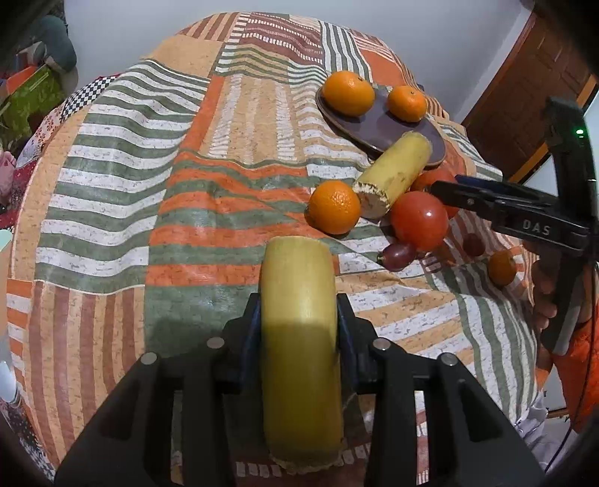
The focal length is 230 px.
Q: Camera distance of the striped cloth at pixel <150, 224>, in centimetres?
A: 12.7 cm.
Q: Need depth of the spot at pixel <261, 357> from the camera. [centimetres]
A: 9.0 cm.
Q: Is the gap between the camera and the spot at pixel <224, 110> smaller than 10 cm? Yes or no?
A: No.
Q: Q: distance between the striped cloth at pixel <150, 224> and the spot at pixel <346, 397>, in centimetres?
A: 15.6 cm.
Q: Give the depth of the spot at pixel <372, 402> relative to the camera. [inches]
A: 3.9 in.
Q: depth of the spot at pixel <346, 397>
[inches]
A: 3.9 in.
